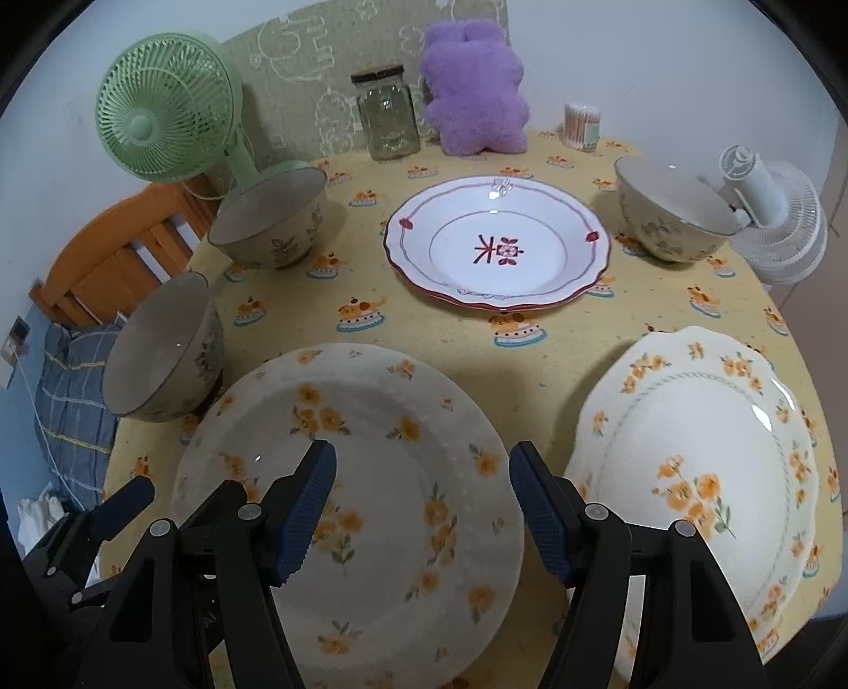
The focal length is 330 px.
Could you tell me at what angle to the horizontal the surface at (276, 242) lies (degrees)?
73 degrees
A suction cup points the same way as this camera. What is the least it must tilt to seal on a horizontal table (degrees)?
35 degrees
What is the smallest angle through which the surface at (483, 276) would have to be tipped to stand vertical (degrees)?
89 degrees
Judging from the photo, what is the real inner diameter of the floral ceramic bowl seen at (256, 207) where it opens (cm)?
11.5 centimetres
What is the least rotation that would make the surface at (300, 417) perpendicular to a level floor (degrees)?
54 degrees
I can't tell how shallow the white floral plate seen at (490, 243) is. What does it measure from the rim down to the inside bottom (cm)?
2.7 centimetres
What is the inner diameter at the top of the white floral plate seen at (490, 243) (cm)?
16.1 centimetres
